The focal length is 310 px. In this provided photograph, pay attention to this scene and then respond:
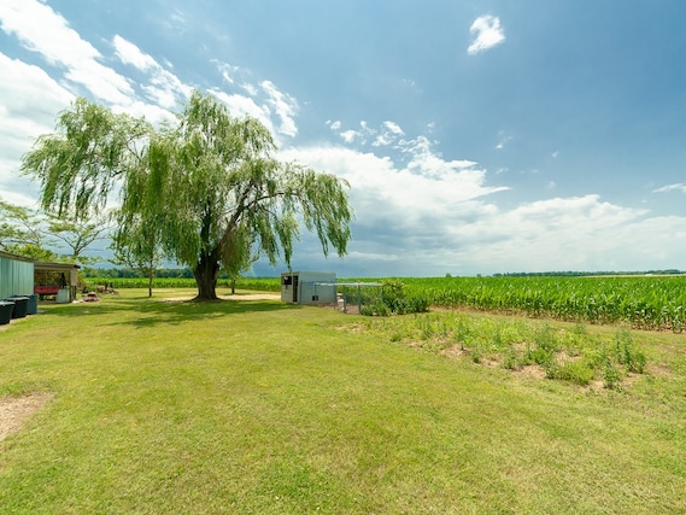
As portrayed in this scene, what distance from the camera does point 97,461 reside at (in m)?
3.03

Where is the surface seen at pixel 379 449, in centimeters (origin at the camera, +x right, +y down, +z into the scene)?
(38, 195, 315)

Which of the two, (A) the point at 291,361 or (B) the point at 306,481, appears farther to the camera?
(A) the point at 291,361

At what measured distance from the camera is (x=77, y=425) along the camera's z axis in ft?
12.3

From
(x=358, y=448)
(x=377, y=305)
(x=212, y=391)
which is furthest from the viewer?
(x=377, y=305)

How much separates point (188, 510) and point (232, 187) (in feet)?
61.3

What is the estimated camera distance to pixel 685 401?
4.28 meters

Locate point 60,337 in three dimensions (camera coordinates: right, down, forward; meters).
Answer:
(-7.66, 2.18, 8.86)

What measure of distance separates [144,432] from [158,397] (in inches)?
41.6

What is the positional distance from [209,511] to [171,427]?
1.58m

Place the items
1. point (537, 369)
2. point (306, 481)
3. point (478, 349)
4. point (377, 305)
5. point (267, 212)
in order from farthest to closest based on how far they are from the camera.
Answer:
1. point (267, 212)
2. point (377, 305)
3. point (478, 349)
4. point (537, 369)
5. point (306, 481)

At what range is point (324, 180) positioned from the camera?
20.1 meters

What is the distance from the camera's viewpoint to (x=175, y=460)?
3.02 meters

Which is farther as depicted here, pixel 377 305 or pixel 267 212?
pixel 267 212

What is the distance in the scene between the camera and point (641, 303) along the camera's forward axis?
1040cm

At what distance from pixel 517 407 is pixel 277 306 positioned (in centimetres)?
1462

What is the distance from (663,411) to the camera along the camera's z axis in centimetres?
398

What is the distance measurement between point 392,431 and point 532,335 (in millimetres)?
6361

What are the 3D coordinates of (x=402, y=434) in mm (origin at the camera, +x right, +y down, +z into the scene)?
(663, 1963, 3416)

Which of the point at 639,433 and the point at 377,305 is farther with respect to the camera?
the point at 377,305

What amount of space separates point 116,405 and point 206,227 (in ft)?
51.6

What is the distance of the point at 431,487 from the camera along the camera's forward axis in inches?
102

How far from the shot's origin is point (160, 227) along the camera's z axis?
54.5 feet
